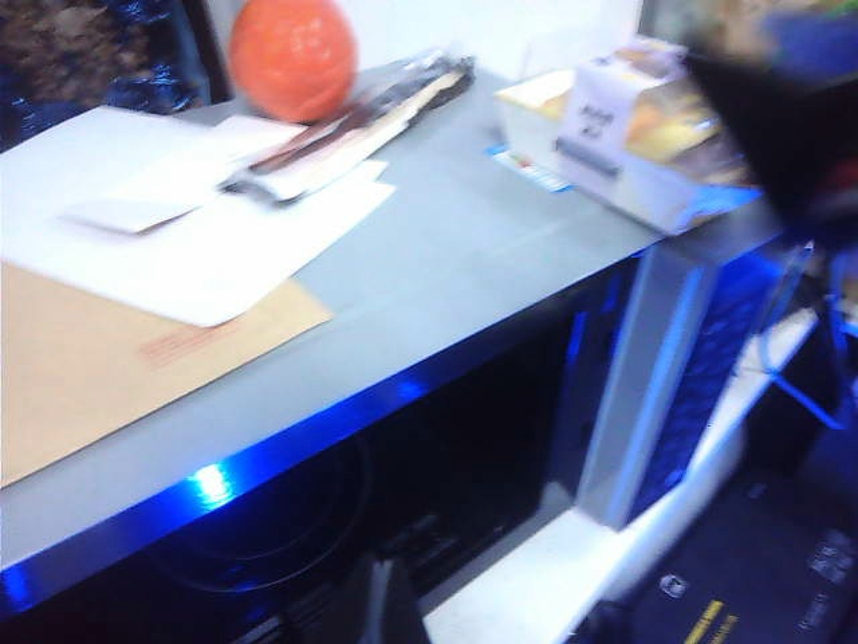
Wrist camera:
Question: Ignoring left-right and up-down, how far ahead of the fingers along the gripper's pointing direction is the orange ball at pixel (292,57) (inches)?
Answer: 11.8 inches

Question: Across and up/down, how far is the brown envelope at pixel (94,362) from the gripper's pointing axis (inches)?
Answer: left by 4.6 inches and down by 1.6 inches

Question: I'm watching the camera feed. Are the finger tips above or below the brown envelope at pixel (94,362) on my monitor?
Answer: below

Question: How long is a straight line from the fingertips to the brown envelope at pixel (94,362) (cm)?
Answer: 17.3 centimetres

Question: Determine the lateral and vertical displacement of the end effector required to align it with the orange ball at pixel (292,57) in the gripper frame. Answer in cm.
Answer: left by 7.5 centimetres and up by 4.4 centimetres

